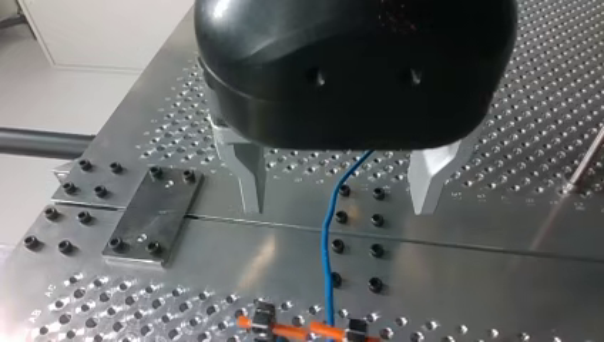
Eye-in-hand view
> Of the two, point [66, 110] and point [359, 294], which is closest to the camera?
point [359, 294]
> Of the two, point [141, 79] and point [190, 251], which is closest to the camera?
point [190, 251]
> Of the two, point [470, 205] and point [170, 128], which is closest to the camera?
point [470, 205]
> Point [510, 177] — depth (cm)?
approx. 39.0 cm
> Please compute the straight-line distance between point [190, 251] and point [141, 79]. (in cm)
approx. 26.6 cm
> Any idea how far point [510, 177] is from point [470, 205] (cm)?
approx. 5.5 cm
